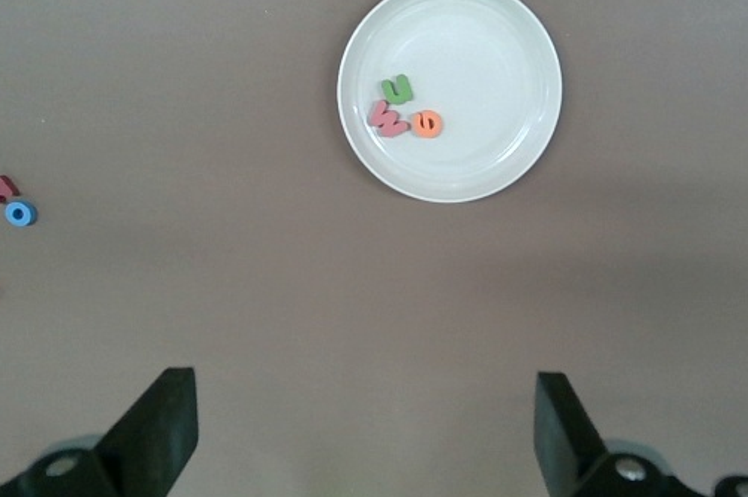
Report the distance the plate located at (476, 57) lies ahead of the fingertips along the gripper's heading. (in centimeters)
Answer: 37.4 centimetres
Looking at the image, how far left or right of the fingertips is the plate located at (476, 57) in centimeters?
Answer: 7.5 centimetres right
To aim straight at the plate located at (476, 57), how far up or down in the end effector's frame should the gripper travel in centimeters?
Answer: 12.4 centimetres up
